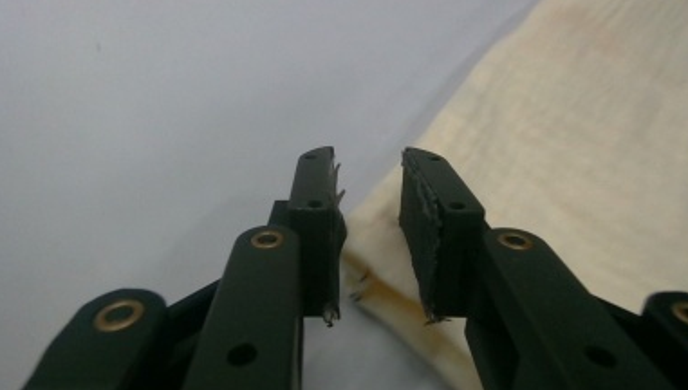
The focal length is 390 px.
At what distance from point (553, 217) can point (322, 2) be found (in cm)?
13.5

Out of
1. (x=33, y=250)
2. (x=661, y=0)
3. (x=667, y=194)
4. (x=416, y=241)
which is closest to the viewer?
(x=416, y=241)

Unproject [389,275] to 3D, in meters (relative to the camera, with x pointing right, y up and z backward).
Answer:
(0.013, -0.023, -0.112)

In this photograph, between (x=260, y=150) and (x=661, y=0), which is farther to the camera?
(x=661, y=0)

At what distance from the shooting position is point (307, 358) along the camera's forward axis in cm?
10.7

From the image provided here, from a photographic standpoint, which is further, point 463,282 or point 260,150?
point 260,150

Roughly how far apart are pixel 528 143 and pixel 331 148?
8.1 centimetres

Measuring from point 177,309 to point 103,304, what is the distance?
11 millimetres

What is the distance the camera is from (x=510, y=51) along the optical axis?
0.554 ft

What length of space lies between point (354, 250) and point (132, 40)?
13.2 centimetres

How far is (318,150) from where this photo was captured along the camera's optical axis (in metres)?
0.104

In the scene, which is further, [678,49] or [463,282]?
[678,49]

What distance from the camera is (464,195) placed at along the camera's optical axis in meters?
0.082

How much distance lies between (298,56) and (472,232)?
0.116m

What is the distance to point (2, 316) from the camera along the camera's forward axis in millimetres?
107

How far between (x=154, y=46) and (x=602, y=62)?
19.1cm

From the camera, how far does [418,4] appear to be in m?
0.183

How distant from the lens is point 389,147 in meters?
0.143

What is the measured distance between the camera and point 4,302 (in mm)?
109

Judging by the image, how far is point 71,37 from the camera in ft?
0.529

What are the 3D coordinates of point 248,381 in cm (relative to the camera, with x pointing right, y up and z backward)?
(-1.1, -2.2, -4.7)

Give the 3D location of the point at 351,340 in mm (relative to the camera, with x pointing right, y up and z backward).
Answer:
(2, -41, -110)

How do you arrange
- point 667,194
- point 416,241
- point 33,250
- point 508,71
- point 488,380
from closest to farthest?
point 488,380, point 416,241, point 33,250, point 667,194, point 508,71
